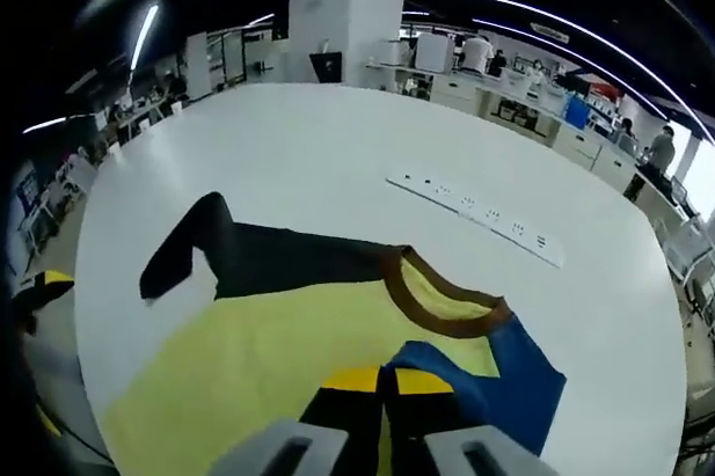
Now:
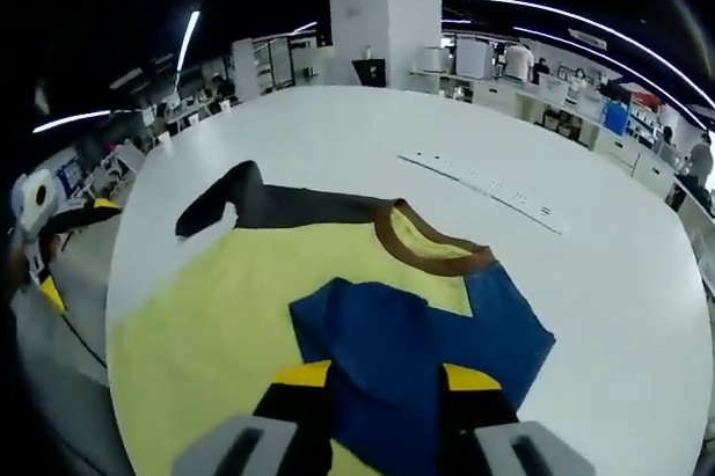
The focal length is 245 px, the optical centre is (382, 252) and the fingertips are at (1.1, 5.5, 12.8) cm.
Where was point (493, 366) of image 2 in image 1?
[521, 419]
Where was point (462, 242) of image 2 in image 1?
[477, 295]
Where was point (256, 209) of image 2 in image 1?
[237, 265]
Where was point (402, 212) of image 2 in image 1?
[412, 263]
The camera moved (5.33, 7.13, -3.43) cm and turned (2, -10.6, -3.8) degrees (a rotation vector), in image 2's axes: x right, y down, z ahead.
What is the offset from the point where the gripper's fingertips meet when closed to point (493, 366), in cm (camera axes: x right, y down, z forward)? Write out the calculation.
In image 1: (521, 419)
Lens distortion: too large to triangulate
Estimated depth ≈ 15.7 cm
Right of the camera ≈ 8.4 cm
Down from the camera ≈ 8.6 cm
Offset = (right, down, depth) - fingertips = (8.4, 8.6, 15.7) - (1.1, 5.5, 12.8) = (7.3, 3.1, 2.9) cm
Between the fingers? no
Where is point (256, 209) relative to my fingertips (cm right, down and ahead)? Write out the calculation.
In image 1: (237, 265)
Lens distortion: too large to triangulate
Estimated depth ≈ 29.2 cm
Right of the camera ≈ -16.8 cm
Down from the camera ≈ -5.8 cm
Offset = (right, down, depth) - fingertips = (-16.8, -5.8, 29.2) - (1.1, 5.5, 12.8) = (-17.9, -11.3, 16.4) cm
Between the fingers? no
